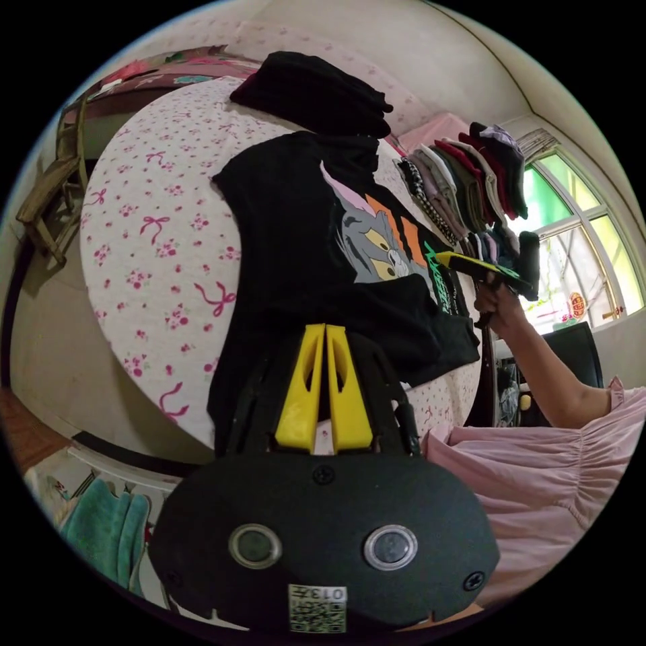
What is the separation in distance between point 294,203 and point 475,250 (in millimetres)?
1178

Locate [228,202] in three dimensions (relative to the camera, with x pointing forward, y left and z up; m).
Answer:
(0.167, 0.106, 0.139)

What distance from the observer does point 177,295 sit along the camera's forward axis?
5.06 inches

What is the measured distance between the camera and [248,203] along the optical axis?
177 mm

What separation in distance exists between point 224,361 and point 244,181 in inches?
8.15

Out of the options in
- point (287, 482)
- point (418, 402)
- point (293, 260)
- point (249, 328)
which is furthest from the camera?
point (418, 402)

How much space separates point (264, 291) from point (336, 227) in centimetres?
15.6

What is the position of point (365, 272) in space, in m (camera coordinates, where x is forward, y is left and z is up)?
(0.268, -0.060, 0.082)

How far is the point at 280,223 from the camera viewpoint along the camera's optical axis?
0.649 ft

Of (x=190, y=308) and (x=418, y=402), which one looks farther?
(x=418, y=402)

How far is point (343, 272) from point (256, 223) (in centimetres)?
12.3

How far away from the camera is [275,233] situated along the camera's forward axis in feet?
0.630

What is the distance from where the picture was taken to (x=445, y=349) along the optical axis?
37.6 cm

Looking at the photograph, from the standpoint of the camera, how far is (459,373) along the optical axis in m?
0.439

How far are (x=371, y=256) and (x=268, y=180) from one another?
18.9 cm

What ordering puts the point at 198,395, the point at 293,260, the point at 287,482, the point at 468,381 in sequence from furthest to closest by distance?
1. the point at 468,381
2. the point at 293,260
3. the point at 198,395
4. the point at 287,482

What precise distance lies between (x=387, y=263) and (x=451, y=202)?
0.574m

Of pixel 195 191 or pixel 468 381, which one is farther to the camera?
pixel 468 381

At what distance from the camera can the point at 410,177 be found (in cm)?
55.8

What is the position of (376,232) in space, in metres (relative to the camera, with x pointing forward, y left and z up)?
(0.316, -0.095, 0.176)

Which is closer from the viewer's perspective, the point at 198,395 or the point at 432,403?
the point at 198,395

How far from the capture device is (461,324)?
0.497 m

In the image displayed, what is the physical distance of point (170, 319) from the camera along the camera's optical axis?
0.122 m
